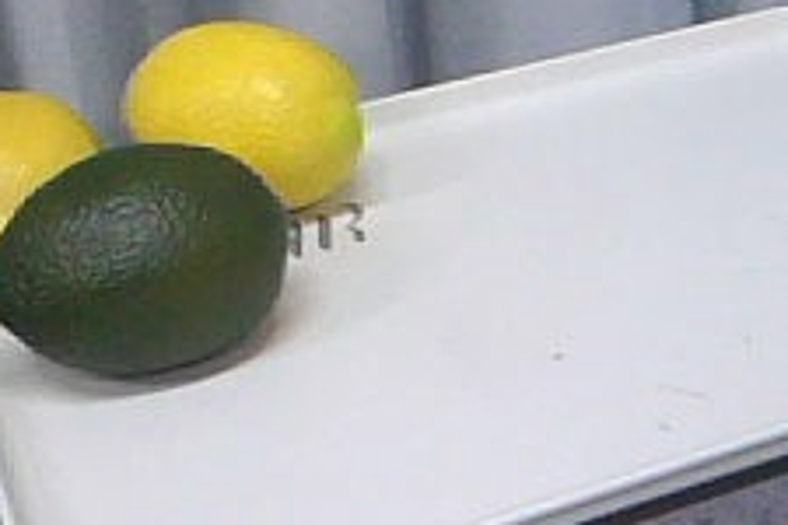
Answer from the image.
How wide is the dark green lime, for grasping purposes?
A) 12.8 cm B) 22.4 cm C) 7.3 cm D) 39.1 cm
C
In this picture, how far from the camera is the tray near <614, 274>?
A) 26.1 cm B) 52.8 cm C) 37.2 cm D) 75.1 cm
B
